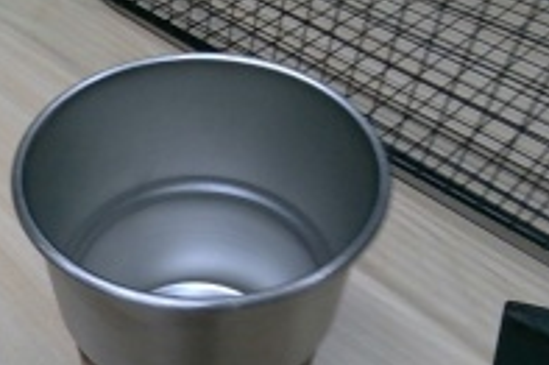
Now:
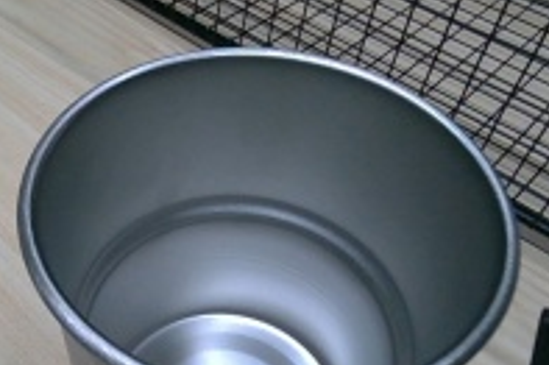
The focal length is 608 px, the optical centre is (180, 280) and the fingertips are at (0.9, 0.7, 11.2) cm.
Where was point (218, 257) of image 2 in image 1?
[190, 230]
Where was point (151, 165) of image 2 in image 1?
[127, 150]
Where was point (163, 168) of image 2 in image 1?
[136, 153]
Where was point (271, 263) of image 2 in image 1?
[230, 233]
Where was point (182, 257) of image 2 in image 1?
[160, 231]
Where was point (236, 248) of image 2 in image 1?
[203, 221]
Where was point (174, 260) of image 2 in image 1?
[153, 233]
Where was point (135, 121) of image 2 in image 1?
[111, 113]
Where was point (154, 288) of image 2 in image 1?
[139, 257]
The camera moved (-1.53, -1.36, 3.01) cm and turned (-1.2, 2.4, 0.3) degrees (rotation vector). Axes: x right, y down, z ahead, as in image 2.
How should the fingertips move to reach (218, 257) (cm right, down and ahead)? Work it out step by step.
Match in image 1: (190, 230)
Lens distortion: small
Without the rotation = (190, 230) rotated by (1.2, -2.4, -0.3) degrees = (164, 217)
Shift in x = 164 - 218 = -54 px
Pixels from centre = 164 - 180 = -16 px
Depth = (focal length * move right - pixels from centre * move ahead) / shift = (608 * (-1.53) - (-16) * 3.01) / (-54) = (-930.24 - (-48.16)) / (-54) = -882.08 / (-54) = 16.3 cm
Right of the camera = (x - centre x) * depth / focal length = (218 - 180) * 16.3 / 608 = 1.0 cm
Down from the camera = (y - centre y) * depth / focal length = (257 - 280) * 16.3 / 608 = -0.6 cm
Offset = (right, down, depth) - fingertips = (1.0, -0.6, 16.3) - (0.9, 0.7, 11.2) = (0.1, -1.3, 5.1) cm
Between the fingers? no
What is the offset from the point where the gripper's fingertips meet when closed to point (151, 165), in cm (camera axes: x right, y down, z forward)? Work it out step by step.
Match in image 1: (127, 150)
Lens distortion: small
Without the rotation = (127, 150) rotated by (1.2, -2.4, -0.3) degrees = (100, 136)
Shift in x = 100 - 151 = -51 px
Pixels from centre = 100 - 180 = -80 px
Depth = (focal length * move right - pixels from centre * move ahead) / shift = (608 * (-1.53) - (-80) * 3.01) / (-51) = (-930.24 - (-240.8)) / (-51) = -689.44 / (-51) = 13.5 cm
Right of the camera = (x - centre x) * depth / focal length = (151 - 180) * 13.5 / 608 = -0.6 cm
Down from the camera = (y - centre y) * depth / focal length = (165 - 280) * 13.5 / 608 = -2.6 cm
Offset = (right, down, depth) - fingertips = (-0.6, -2.6, 13.5) - (0.9, 0.7, 11.2) = (-1.5, -3.3, 2.3) cm
Between the fingers? no
